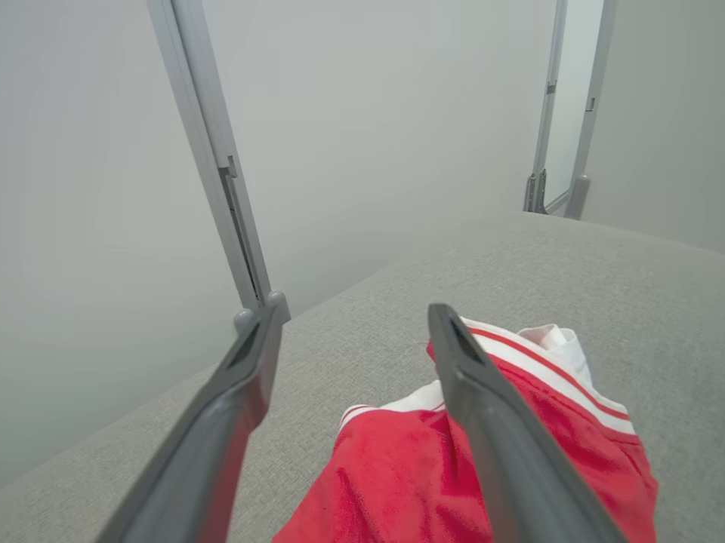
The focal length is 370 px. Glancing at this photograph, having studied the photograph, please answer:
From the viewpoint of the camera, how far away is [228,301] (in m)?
0.637

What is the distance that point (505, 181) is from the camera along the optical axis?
3.687 ft

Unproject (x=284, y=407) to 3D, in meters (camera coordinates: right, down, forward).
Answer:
(-0.064, 0.112, 0.311)

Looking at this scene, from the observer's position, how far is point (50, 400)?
0.492 m

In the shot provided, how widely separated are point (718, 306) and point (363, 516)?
411 millimetres

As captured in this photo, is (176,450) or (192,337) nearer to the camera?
(176,450)

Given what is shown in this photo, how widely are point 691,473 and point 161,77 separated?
64.3 cm

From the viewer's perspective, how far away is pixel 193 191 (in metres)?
0.539

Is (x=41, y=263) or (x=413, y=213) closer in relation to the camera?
(x=41, y=263)

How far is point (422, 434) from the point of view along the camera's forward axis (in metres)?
0.196

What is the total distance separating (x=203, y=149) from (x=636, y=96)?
1007 millimetres

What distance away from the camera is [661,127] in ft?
2.868

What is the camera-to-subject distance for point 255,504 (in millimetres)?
242

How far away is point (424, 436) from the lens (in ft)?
0.640

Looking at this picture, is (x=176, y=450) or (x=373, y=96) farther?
(x=373, y=96)

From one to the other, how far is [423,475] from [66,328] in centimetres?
51.5

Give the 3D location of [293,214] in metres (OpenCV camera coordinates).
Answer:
(-0.126, -0.104, 0.683)

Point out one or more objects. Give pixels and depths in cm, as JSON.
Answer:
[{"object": "garment", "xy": [395, 483], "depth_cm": 17.7}]
